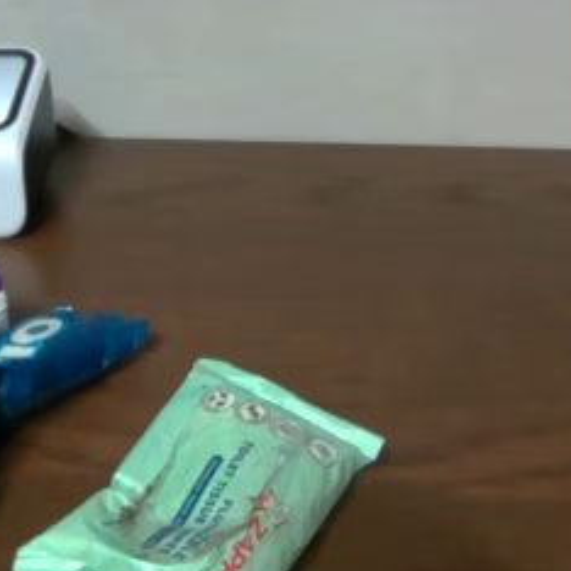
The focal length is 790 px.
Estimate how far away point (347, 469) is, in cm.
30.6
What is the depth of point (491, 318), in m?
0.413
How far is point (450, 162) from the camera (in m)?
0.577
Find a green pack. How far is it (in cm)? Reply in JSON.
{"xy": [184, 540], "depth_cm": 25.7}
